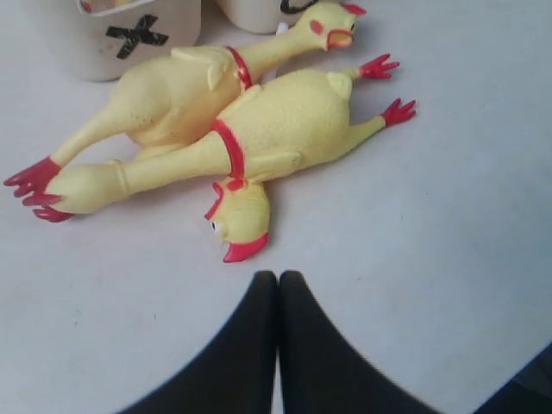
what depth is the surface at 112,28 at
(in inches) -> 15.1 in
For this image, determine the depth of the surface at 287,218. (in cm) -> 41.0 cm
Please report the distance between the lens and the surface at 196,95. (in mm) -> 376 mm
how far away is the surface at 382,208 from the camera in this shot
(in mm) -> 424 mm
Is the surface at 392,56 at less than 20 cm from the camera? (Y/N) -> N
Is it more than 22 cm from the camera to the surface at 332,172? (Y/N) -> Y
